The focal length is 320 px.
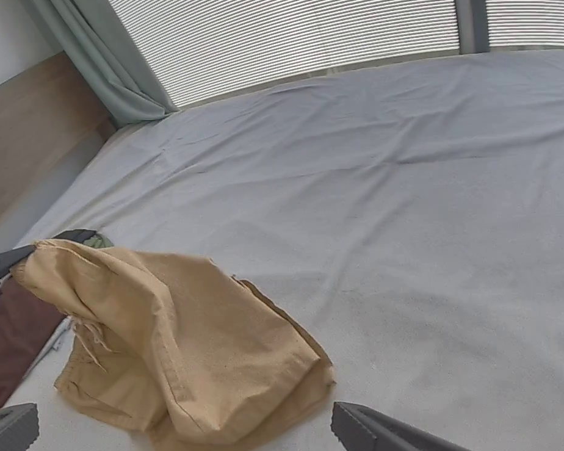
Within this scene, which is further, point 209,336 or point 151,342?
point 209,336

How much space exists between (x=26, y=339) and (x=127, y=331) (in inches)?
11.50

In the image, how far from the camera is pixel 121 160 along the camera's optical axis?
1.072m

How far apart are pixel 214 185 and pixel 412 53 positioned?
3.379 feet

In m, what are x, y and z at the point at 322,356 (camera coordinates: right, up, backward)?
(0.050, -0.142, -0.340)

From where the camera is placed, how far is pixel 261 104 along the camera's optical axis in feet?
3.601

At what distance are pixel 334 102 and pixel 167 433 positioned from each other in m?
0.934

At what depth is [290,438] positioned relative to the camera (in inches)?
12.08

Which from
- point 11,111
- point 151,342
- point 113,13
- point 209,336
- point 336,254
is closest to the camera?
point 151,342

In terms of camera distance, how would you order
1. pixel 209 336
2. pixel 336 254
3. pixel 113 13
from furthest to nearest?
pixel 113 13 → pixel 336 254 → pixel 209 336

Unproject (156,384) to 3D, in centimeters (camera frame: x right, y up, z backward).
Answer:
(-14.9, -20.1, -34.5)

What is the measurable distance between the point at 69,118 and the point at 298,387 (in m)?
1.398

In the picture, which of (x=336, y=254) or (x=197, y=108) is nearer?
(x=336, y=254)

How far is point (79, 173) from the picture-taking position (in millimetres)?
1187

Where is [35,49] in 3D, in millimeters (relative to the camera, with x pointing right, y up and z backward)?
(-1046, 848, -1037)

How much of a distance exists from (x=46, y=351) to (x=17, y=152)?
2.857ft

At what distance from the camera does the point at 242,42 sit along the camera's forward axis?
121.4 centimetres

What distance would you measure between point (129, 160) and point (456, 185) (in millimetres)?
992

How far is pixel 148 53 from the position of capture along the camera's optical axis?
48.19 inches

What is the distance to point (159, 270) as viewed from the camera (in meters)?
0.437

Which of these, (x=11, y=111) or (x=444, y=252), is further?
(x=11, y=111)

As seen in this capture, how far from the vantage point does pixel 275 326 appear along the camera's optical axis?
1.217 feet

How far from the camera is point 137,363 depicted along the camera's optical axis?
0.394 meters
